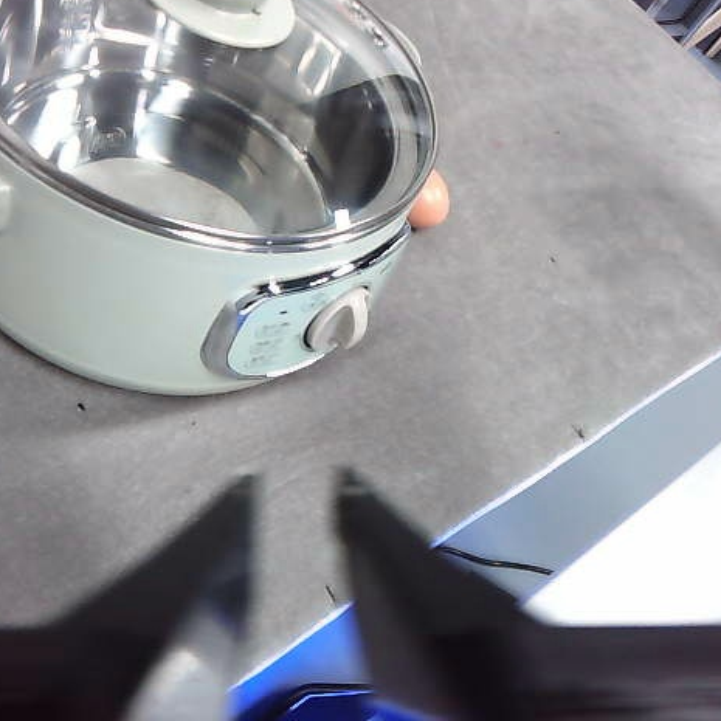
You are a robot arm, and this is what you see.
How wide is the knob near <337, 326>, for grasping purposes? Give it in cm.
Maybe 3.3 cm.
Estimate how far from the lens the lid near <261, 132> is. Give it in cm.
Close to 43.8 cm.
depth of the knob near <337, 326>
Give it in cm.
Around 33.5 cm.
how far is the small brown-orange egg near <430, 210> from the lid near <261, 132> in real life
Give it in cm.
I'd say 15.3 cm.
